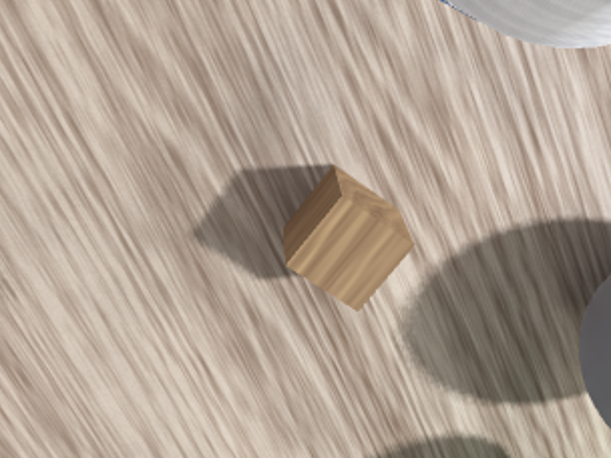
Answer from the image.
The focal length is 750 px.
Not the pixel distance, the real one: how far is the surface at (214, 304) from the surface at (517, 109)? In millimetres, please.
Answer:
About 98 mm
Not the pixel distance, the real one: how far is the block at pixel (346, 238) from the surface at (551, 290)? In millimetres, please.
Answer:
About 71 mm
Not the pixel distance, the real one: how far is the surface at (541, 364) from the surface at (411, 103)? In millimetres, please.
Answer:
About 91 mm
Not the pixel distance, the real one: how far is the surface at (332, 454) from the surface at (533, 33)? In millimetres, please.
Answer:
About 171 mm
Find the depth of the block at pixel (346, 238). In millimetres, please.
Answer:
About 181 mm
